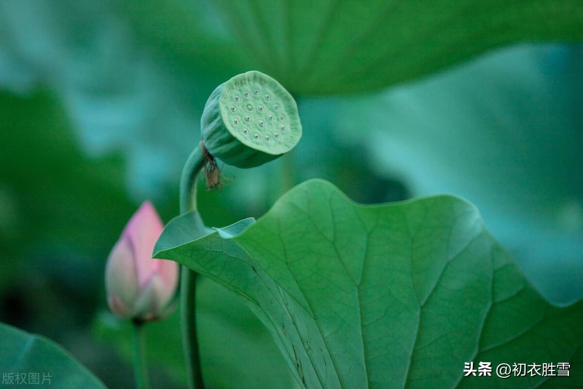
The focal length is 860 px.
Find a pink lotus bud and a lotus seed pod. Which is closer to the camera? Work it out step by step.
Pink lotus bud: at (140, 270), depth ≈ 82.7 cm
Lotus seed pod: at (249, 120), depth ≈ 67.9 cm
Comparison: 67.9 < 82.7
Answer: lotus seed pod
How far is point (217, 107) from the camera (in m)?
0.666
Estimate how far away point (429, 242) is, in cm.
66.2
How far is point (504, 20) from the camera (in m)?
1.070
